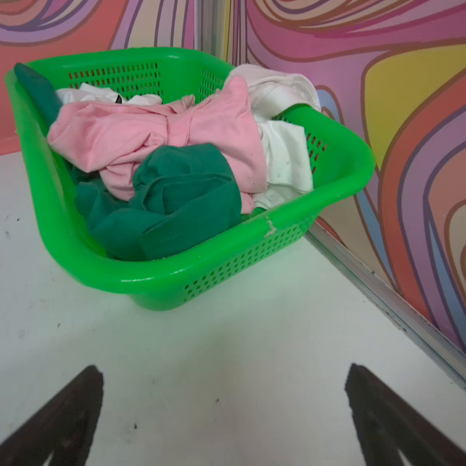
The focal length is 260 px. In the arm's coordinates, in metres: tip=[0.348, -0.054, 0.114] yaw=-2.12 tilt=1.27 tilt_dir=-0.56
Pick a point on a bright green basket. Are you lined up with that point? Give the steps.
Bright green basket: at (36, 161)
Going straight down, the gripper lands at: (214, 440)
Offset right in the picture ≈ -0.130 m
Offset up in the picture ≈ 0.135 m
Picture right, in the arm's axes = (cos(yaw), sin(yaw)) = (cos(-2.12), sin(-2.12)) = (-0.522, -0.853)
Picture up, in the arm's axes = (-sin(yaw), cos(yaw)) = (0.853, -0.522)
Move = offset right × picture right + offset up × picture up = -0.130 × (-0.522, -0.853) + 0.135 × (0.853, -0.522) = (0.183, 0.040) m
New position = tip + move = (0.348, -0.054) + (0.183, 0.040) = (0.531, -0.014) m
Length of the move = √(0.183² + 0.040²) = 0.187 m
Lined up (within 0.02 m)? 0.187 ≥ 0.02, so no
